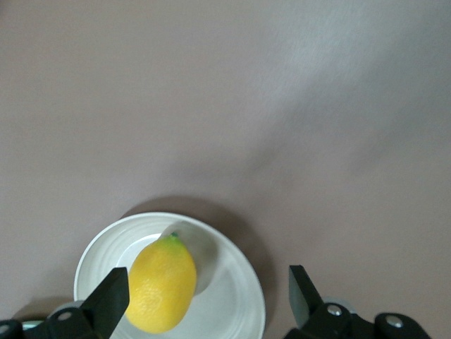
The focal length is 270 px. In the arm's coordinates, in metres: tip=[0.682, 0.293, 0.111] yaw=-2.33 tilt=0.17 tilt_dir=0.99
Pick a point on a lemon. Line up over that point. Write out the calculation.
Lemon: at (163, 286)
Where the gripper would land: (234, 212)
Offset right in the image ≈ -0.051 m
Offset up in the image ≈ -0.044 m
Image right, in the arm's axes = (cos(yaw), sin(yaw)) = (cos(-2.33), sin(-2.33)) = (-0.688, -0.725)
Image up, in the arm's axes = (-sin(yaw), cos(yaw)) = (0.725, -0.688)
Move = offset right · image right + offset up · image up = -0.051 · (-0.688, -0.725) + (-0.044) · (0.725, -0.688) = (0.003, 0.067) m
Goal = tip + move = (0.682, 0.293) + (0.003, 0.067) = (0.685, 0.360) m
Distance to move = √(0.003² + 0.067²) = 0.067 m
Lined up before moving (within 0.02 m)? 0.067 ≥ 0.02, so no
